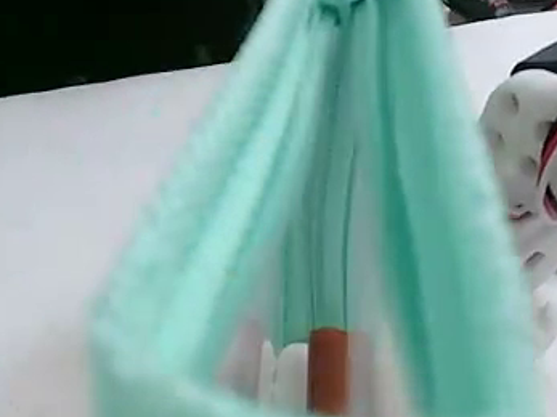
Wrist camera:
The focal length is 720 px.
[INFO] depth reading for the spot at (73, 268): 37 cm
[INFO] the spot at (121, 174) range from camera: 42 cm
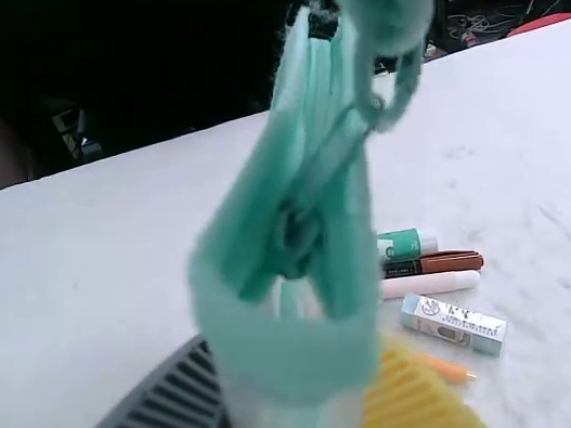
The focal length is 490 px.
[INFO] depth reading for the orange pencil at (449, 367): 27 cm
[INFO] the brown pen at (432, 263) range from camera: 33 cm
